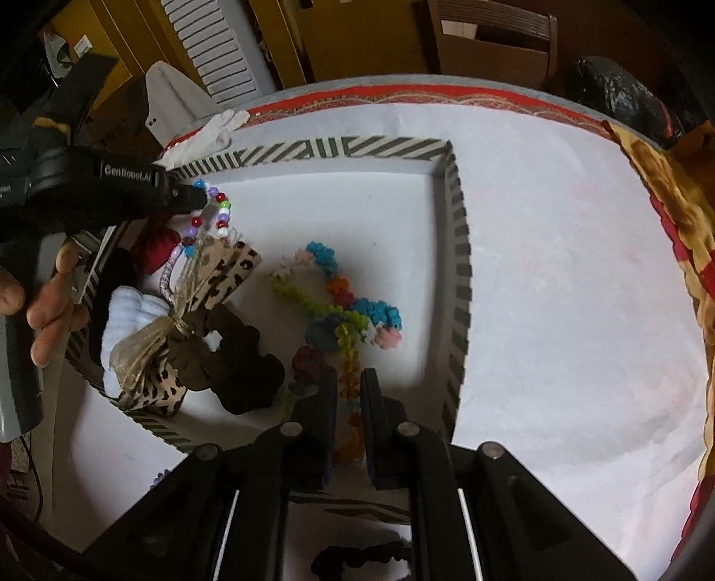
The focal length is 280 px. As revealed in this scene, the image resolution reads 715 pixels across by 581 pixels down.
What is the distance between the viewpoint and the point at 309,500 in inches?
3.80

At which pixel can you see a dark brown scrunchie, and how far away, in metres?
(233, 358), 0.142 metres

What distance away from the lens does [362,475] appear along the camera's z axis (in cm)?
12.1

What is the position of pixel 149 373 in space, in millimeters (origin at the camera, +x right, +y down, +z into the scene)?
(-123, 43, 136)

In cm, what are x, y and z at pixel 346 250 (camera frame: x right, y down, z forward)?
(0.1, -3.7, 17.8)

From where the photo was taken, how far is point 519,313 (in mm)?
142

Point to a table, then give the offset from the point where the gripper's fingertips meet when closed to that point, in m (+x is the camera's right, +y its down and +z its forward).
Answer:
(559,268), offset (0.148, -0.062, 0.018)

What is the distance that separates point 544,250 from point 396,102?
0.245 m

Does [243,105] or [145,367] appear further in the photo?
[243,105]

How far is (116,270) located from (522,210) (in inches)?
13.50

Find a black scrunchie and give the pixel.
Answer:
[358,559]

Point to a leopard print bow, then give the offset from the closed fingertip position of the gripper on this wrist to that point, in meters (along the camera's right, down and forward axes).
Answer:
[210, 286], offset (-0.087, -0.049, 0.030)

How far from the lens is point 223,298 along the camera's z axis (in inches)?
6.87

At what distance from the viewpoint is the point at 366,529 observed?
110 mm

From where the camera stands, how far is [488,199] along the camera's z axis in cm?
17.9

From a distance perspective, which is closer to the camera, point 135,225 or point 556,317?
point 556,317

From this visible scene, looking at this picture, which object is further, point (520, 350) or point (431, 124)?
point (431, 124)

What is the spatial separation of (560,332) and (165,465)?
11.15 inches

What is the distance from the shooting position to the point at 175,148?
12.17 inches

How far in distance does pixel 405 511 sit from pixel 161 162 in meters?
0.480

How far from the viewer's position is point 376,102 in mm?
266
